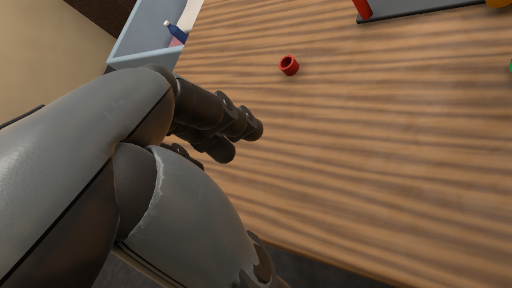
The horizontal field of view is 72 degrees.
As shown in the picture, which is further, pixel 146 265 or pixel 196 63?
pixel 196 63

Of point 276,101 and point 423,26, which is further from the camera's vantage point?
point 276,101

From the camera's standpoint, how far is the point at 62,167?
6.8 cm

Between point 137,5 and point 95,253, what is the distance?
2586mm

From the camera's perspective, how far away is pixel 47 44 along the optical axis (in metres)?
2.883

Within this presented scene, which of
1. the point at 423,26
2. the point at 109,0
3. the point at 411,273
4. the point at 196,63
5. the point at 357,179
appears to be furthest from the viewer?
the point at 109,0

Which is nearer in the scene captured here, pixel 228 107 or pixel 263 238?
pixel 228 107

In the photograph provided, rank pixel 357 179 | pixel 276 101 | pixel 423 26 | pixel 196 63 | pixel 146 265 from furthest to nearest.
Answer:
pixel 196 63 → pixel 276 101 → pixel 423 26 → pixel 357 179 → pixel 146 265

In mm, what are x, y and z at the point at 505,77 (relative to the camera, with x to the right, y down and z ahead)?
(309, -82, 439)

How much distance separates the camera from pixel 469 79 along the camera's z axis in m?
0.464

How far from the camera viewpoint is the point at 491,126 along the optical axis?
42.5 centimetres

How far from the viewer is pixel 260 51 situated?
2.449ft

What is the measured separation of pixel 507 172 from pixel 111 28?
128.57 inches

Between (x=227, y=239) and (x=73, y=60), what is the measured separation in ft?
11.209

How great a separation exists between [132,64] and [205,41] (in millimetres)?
1393

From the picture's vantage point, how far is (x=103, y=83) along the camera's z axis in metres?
0.102

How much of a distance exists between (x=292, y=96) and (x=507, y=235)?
37.8 centimetres

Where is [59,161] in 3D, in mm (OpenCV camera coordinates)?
(-38, 3, 68)

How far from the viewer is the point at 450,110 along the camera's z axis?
461 millimetres

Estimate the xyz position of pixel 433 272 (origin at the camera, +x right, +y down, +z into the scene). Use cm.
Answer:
(19.9, 14.4, 39.7)

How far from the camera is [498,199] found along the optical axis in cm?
39.0

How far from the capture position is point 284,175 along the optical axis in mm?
574

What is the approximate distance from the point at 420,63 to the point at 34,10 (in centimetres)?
316.9
